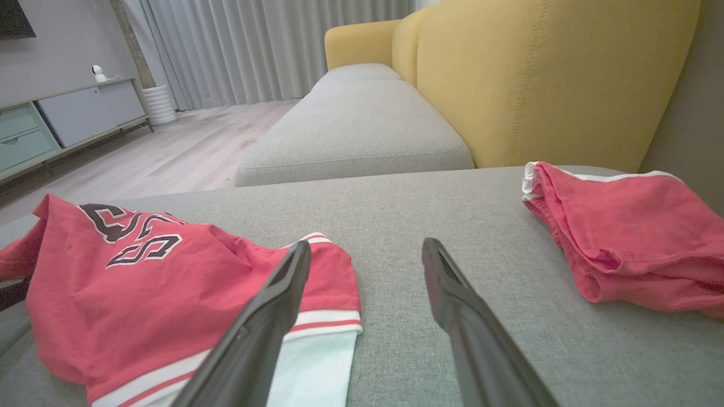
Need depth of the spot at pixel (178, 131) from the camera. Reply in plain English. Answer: Maybe 2546 mm.
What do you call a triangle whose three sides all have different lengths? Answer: It is called a scalene triangle.
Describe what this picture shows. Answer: A two-fingered gripper is held over a grey sofa with a yellow backrest, with red and white clothing lying on either side and a cabinet and curtain in the background.
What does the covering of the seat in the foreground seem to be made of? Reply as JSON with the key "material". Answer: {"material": "fabric"}
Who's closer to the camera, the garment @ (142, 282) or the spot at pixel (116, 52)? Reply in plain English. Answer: The garment @ (142, 282) is closer to the camera.
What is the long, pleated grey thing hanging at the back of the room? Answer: A curtain
